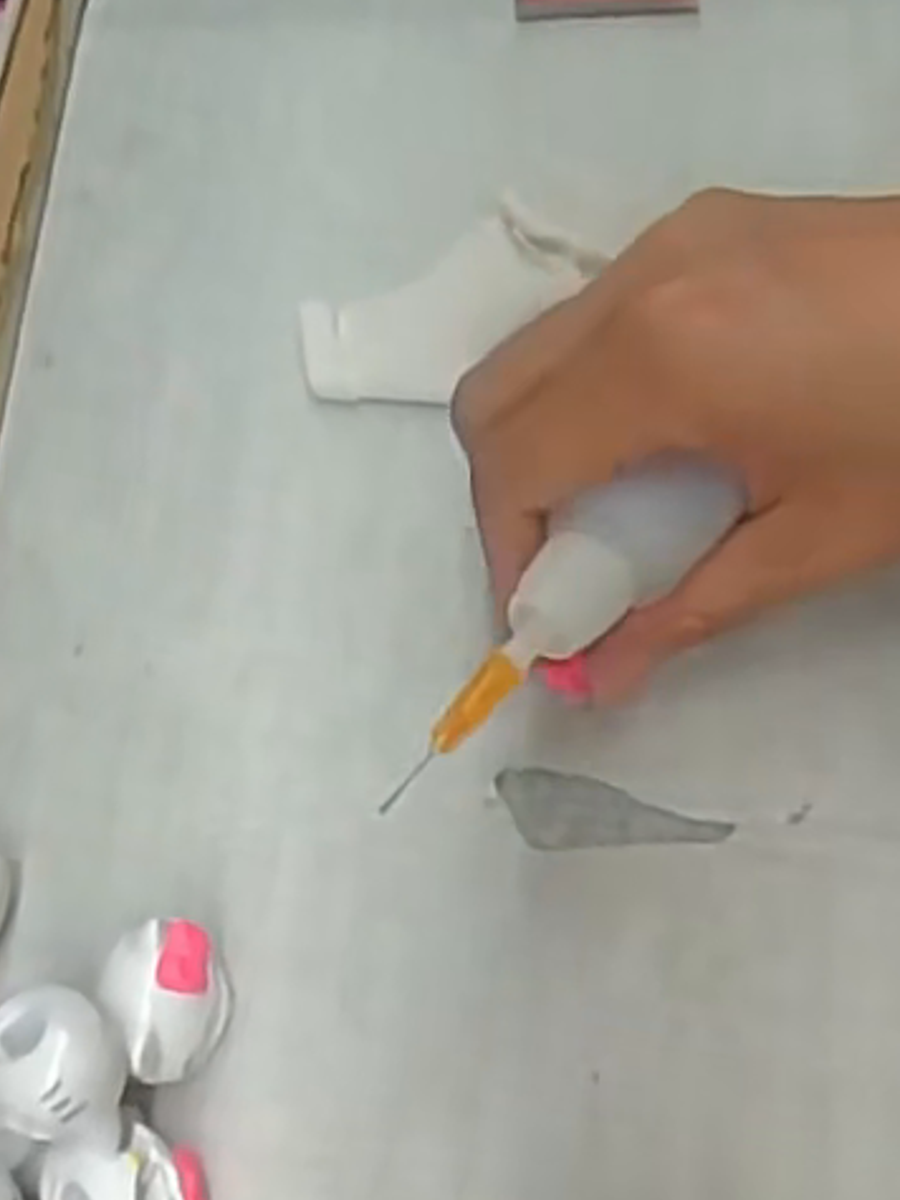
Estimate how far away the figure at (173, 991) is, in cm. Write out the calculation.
Edge pixels: (166, 917), (166, 1086)
Actual size ≈ 2.8 cm
Apparent size = 1086 − 917 = 169 px
Focal length ≈ 1470 px
Depth = focal length × actual size ÷ apparent size = 1470 × 2.8 ÷ 169 = 24.4 cm
